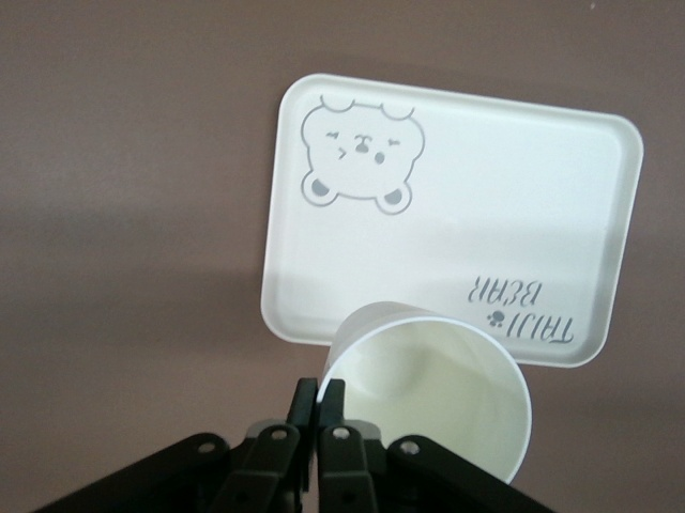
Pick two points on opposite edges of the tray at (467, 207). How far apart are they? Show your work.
Actual size ≈ 31.4 cm
Edges: (271, 204), (624, 243)
Size in pixels = √((624 − 271)² + (243 − 204)²) = 355 px
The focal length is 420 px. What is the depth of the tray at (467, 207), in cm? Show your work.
Depth = focal length × actual size ÷ size in pixels = 420 × 31.4 ÷ 355 = 37.1 cm
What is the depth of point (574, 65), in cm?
34.8
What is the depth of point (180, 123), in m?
0.339
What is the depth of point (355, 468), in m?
0.099
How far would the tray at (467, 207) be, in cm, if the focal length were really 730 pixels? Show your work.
Depth = focal length × actual size ÷ size in pixels = 730 × 31.4 ÷ 355 = 64.6 cm
